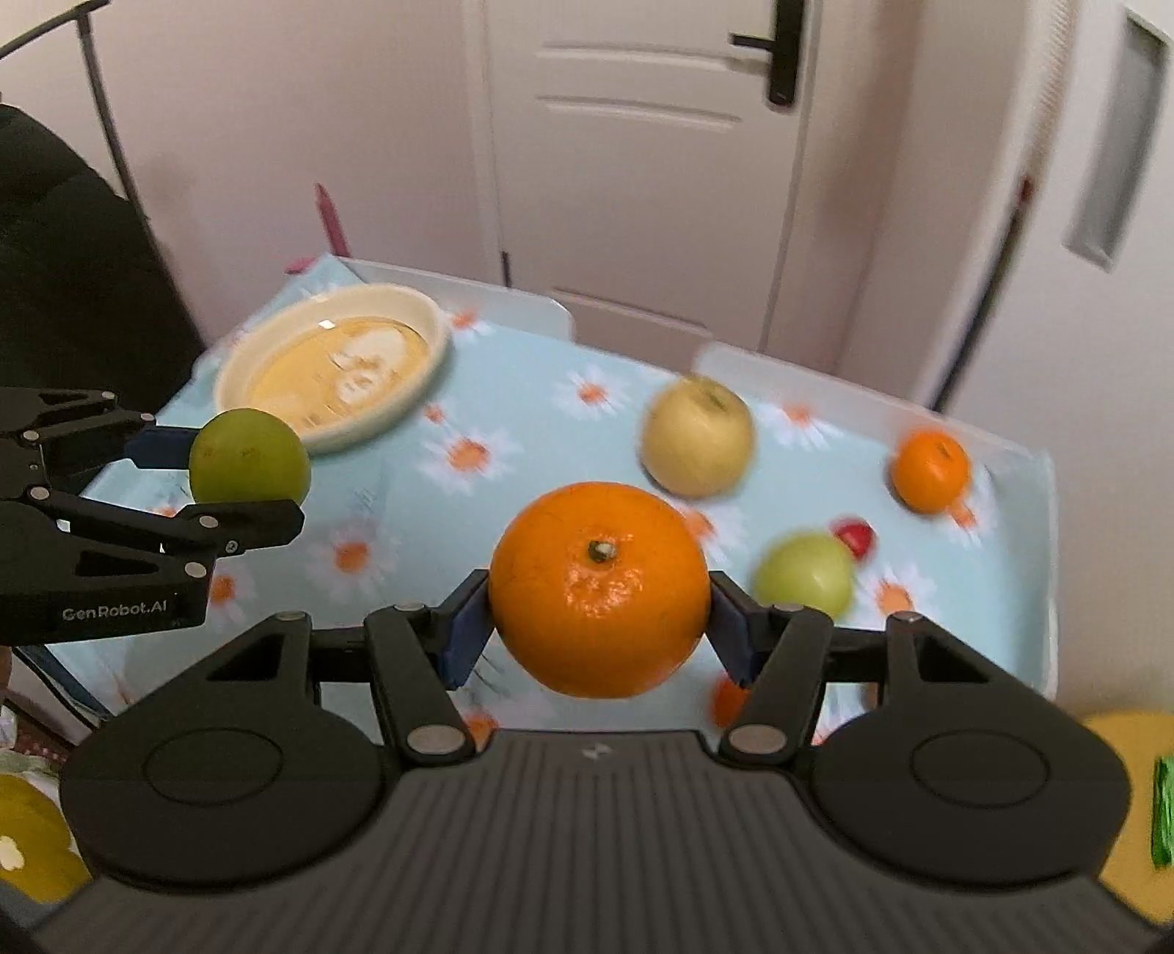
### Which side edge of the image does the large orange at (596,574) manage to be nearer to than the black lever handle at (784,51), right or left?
left

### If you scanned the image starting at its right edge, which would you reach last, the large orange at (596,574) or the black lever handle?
the large orange

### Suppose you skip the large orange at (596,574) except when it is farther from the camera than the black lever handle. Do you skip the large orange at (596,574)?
yes

